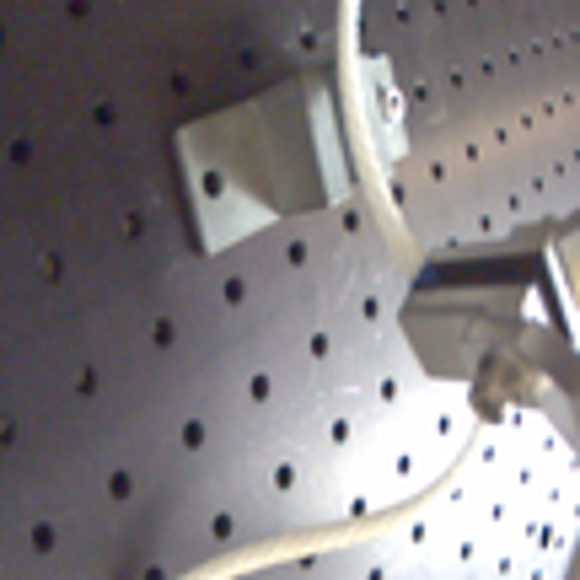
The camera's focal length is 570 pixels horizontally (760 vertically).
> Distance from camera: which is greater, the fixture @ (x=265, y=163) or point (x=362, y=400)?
point (x=362, y=400)
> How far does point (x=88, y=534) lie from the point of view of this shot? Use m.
0.14 metres
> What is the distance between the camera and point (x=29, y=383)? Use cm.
14 centimetres
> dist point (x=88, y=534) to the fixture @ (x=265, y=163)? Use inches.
4 inches
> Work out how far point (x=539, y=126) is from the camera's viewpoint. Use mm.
265 millimetres
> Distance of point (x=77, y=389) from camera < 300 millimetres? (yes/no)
yes
